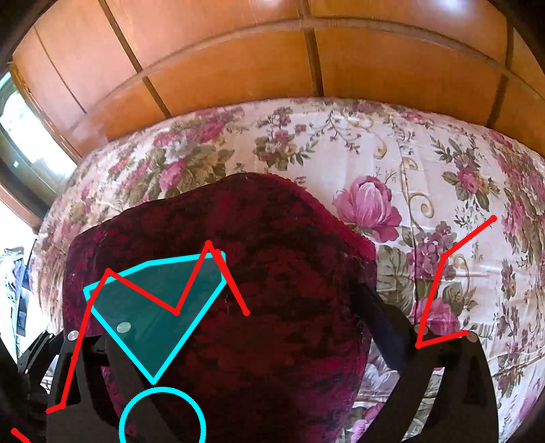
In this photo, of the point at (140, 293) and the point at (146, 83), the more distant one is the point at (146, 83).
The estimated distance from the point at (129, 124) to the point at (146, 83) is 18.7 centimetres.
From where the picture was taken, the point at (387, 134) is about 18.9 centimetres away.
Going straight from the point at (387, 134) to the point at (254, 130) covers 15.7 centimetres.
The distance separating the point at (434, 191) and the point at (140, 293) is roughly 24.0 centimetres.
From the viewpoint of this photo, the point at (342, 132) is 20.3 centimetres away.
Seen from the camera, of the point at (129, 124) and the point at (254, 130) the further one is the point at (129, 124).
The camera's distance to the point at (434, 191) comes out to 14.7 centimetres.
